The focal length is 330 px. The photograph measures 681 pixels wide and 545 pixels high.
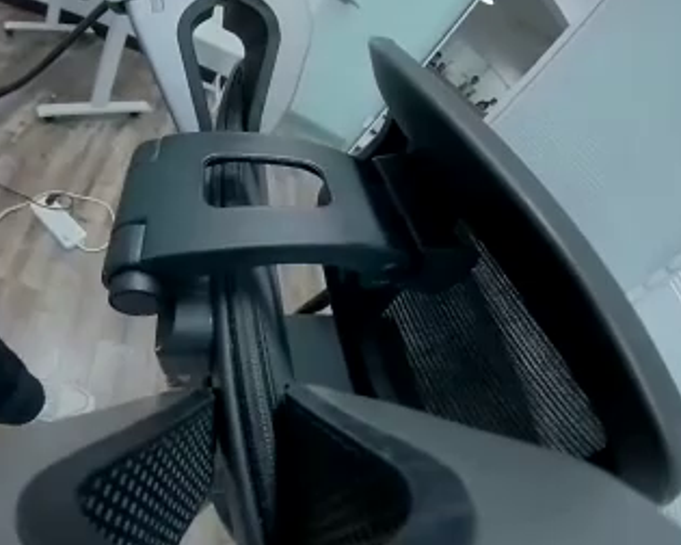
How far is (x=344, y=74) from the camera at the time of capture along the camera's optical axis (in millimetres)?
2363

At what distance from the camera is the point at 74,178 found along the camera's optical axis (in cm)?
106.8

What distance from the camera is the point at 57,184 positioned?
99.8 cm

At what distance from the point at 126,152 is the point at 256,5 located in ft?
5.34

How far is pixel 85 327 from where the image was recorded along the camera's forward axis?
0.87 m

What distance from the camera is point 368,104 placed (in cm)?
264.1

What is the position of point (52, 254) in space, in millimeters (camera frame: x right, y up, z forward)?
(-1017, 43, 886)

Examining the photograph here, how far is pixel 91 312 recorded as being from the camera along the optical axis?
910 mm

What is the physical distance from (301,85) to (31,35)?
6.771 feet

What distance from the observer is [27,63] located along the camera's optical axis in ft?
3.62

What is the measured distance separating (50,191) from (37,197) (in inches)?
2.58

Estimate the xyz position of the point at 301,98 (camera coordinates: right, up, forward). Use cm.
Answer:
(-27.2, 142.1, 245.0)

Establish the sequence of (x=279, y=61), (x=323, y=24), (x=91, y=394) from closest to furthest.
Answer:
(x=279, y=61)
(x=91, y=394)
(x=323, y=24)

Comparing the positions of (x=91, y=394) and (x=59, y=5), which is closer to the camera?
(x=91, y=394)

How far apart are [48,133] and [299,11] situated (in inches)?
66.37

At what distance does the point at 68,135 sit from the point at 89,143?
0.12m

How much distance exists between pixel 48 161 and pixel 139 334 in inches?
35.39

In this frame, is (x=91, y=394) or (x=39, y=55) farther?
(x=39, y=55)

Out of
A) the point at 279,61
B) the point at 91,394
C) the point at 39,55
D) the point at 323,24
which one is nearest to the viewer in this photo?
the point at 279,61

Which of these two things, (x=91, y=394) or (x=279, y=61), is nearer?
(x=279, y=61)

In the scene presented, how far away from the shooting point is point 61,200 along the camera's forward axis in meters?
0.98

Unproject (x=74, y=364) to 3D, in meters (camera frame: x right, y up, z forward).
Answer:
(-0.806, -0.316, 0.799)

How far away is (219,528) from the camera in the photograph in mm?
846
